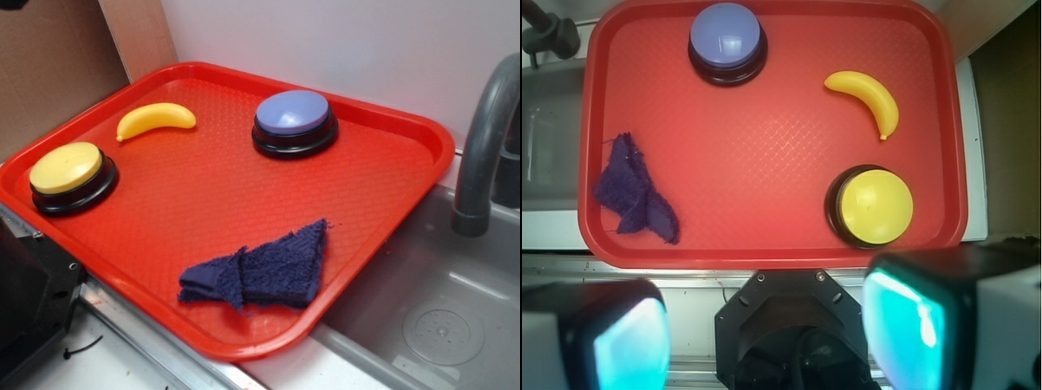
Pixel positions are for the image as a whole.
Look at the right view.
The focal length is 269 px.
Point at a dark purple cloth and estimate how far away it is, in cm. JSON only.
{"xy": [634, 192], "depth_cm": 26.5}
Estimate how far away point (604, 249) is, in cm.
26.8
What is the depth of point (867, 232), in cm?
24.8
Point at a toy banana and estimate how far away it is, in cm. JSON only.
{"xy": [867, 97], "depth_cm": 27.3}
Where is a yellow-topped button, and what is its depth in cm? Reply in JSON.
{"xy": [871, 206], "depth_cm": 24.7}
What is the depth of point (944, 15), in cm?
28.3
